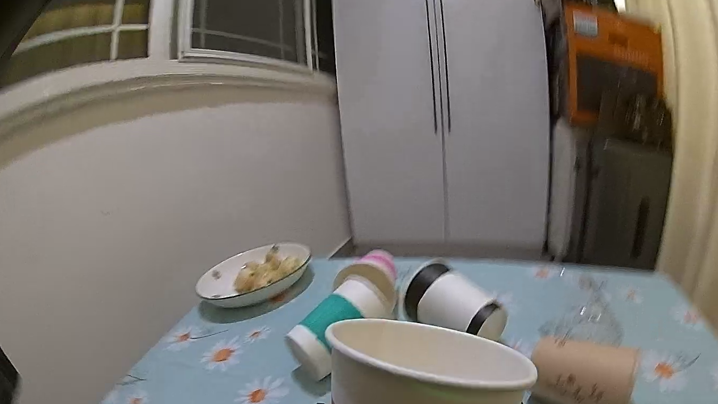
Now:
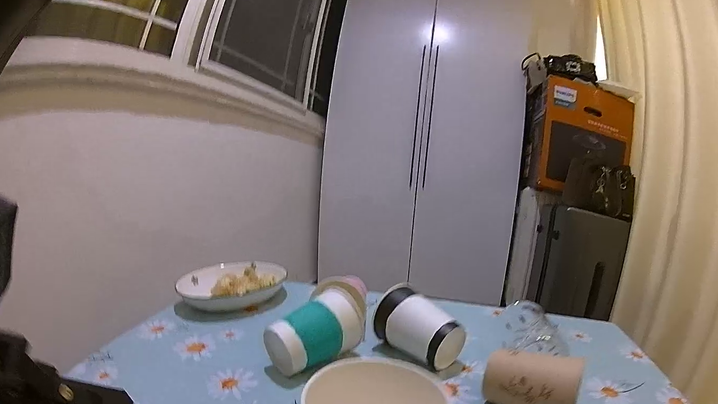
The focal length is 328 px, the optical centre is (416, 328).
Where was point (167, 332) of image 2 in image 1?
[193, 340]
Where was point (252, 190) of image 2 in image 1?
[268, 162]
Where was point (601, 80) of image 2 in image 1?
[621, 11]
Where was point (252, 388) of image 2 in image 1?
[281, 398]
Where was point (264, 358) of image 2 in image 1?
[291, 362]
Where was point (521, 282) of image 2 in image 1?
[564, 221]
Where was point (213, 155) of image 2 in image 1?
[219, 138]
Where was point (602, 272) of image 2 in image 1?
[647, 208]
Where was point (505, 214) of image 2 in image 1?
[540, 151]
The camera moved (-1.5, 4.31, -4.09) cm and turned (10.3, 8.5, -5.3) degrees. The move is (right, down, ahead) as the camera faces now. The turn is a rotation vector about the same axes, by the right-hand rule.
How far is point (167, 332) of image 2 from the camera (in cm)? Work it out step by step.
In image 1: (193, 340)
Lens distortion: too large to triangulate
Depth by eye: about 36.2 cm
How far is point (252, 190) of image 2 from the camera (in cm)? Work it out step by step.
In image 1: (268, 162)
Lens distortion: too large to triangulate
Depth by eye: about 101.3 cm
